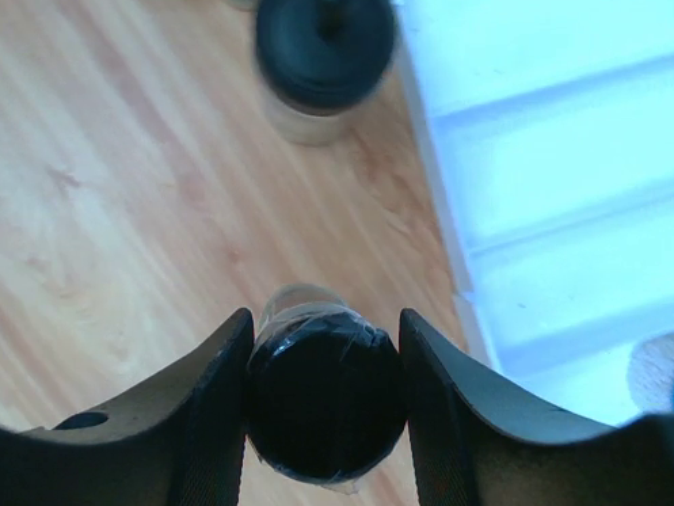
camera to point (583, 129) longer than camera to point (174, 451)?
=> Yes
camera to point (208, 239) longer than camera to point (308, 126)?
=> Yes
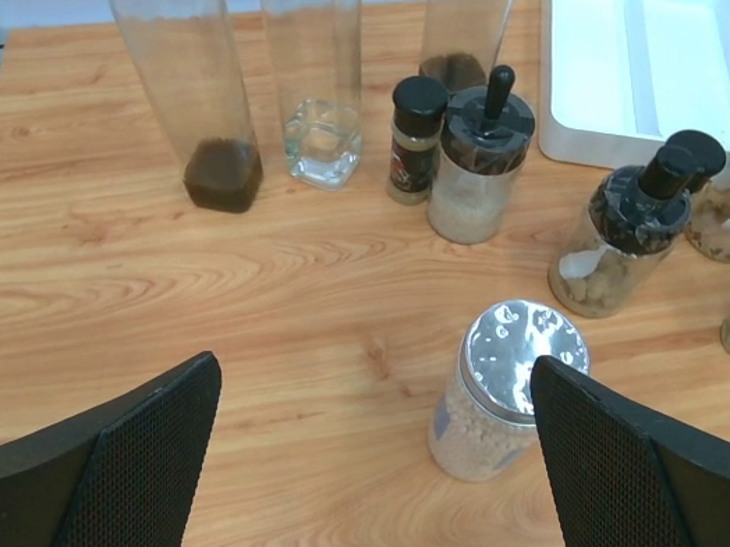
camera to point (566, 447) longer than camera to point (60, 235)?
=> No
camera to point (729, 448) longer than camera to point (305, 411)?
=> No
